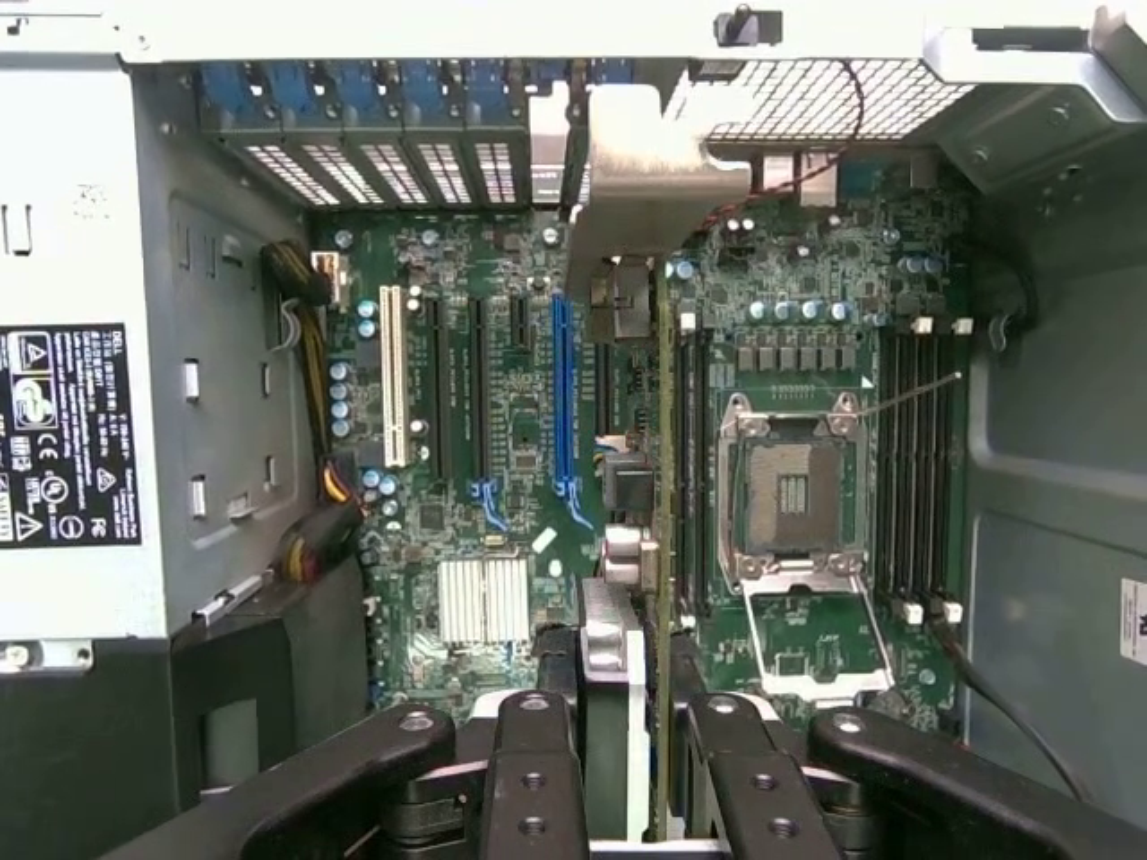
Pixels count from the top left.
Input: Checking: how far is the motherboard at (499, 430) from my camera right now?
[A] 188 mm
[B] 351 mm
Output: B
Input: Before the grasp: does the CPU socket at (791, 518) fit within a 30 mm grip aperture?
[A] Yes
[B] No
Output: B
